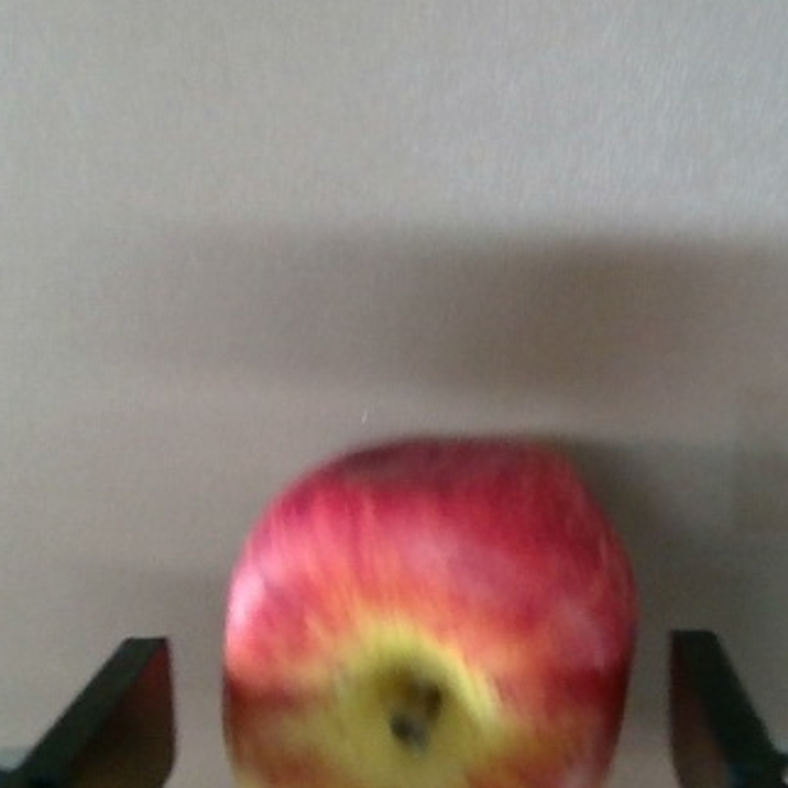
- the apple vertical alignment error from the gripper's centerline, hand camera: up: 1.0 inches
- the apple depth: 5.2 inches
